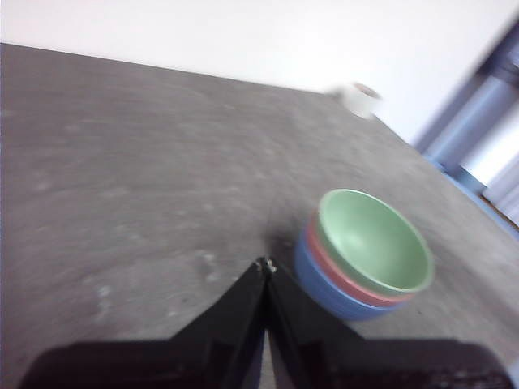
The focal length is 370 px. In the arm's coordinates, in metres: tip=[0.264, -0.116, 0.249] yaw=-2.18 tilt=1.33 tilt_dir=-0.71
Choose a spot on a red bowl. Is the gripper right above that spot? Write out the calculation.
Red bowl: pixel (332, 271)
Going straight down, the gripper lands: below the picture
Error right in the picture ≈ 0.137 m
Error up in the picture ≈ 0.174 m
Picture right, in the arm's axes = (cos(yaw), sin(yaw)) = (cos(-2.18), sin(-2.18)) = (-0.572, -0.820)
Picture up, in the arm's axes = (-sin(yaw), cos(yaw)) = (0.820, -0.572)
Move = error right × picture right + error up × picture up = 0.137 × (-0.572, -0.820) + 0.174 × (0.820, -0.572) = (0.064, -0.212) m
Target = tip + move = (0.264, -0.116) + (0.064, -0.212) = (0.328, -0.328) m
Length of the move = √(0.064² + (-0.212)²) = 0.221 m
Lined up (within 0.02 m)? 0.221 ≥ 0.02, so no
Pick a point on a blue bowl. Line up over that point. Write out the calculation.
Blue bowl: pixel (316, 283)
Going straight down, the gripper lands: below the picture
Error right in the picture ≈ 0.135 m
Error up in the picture ≈ 0.182 m
Picture right, in the arm's axes = (cos(yaw), sin(yaw)) = (cos(-2.18), sin(-2.18)) = (-0.572, -0.820)
Picture up, in the arm's axes = (-sin(yaw), cos(yaw)) = (0.820, -0.572)
Move = error right × picture right + error up × picture up = 0.135 × (-0.572, -0.820) + 0.182 × (0.820, -0.572) = (0.072, -0.215) m
Target = tip + move = (0.264, -0.116) + (0.072, -0.215) = (0.336, -0.331) m
Length of the move = √(0.072² + (-0.215)²) = 0.227 m
Lined up before moving (within 0.02 m)? 0.227 ≥ 0.02, so no
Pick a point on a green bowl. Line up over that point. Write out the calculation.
Green bowl: pixel (377, 247)
Going straight down, the gripper lands: below the picture
Error right in the picture ≈ 0.239 m
Error up in the picture ≈ 0.278 m
Picture right, in the arm's axes = (cos(yaw), sin(yaw)) = (cos(-2.18), sin(-2.18)) = (-0.572, -0.820)
Picture up, in the arm's axes = (-sin(yaw), cos(yaw)) = (0.820, -0.572)
Move = error right × picture right + error up × picture up = 0.239 × (-0.572, -0.820) + 0.278 × (0.820, -0.572) = (0.091, -0.355) m
Target = tip + move = (0.264, -0.116) + (0.091, -0.355) = (0.355, -0.471) m
Length of the move = √(0.091² + (-0.355)²) = 0.366 m
Lined up before moving (within 0.02 m)? 0.366 ≥ 0.02, so no
